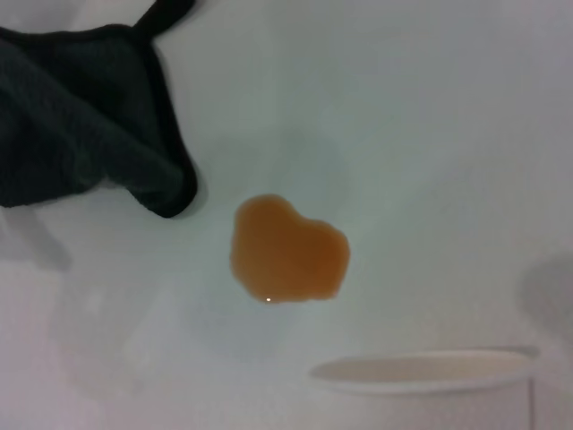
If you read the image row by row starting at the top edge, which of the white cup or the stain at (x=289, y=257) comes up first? The stain.
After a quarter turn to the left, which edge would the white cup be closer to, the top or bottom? Top.
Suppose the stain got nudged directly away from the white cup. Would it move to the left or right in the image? Left.
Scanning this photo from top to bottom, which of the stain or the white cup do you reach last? The white cup.
